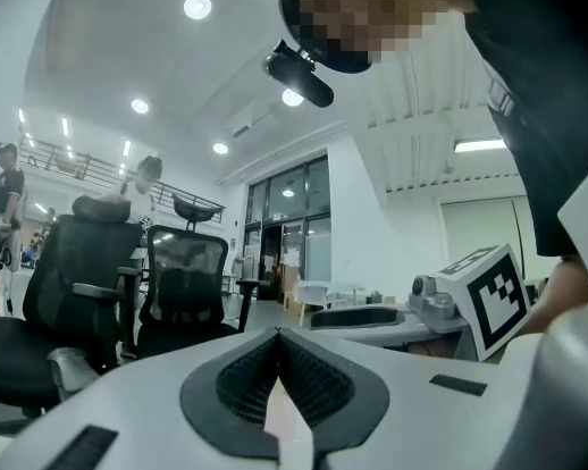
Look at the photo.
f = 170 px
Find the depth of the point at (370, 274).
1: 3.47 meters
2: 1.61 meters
1
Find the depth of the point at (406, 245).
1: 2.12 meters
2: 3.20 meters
2
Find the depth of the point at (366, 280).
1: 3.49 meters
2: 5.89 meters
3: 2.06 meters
1
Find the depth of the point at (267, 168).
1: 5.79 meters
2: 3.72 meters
1
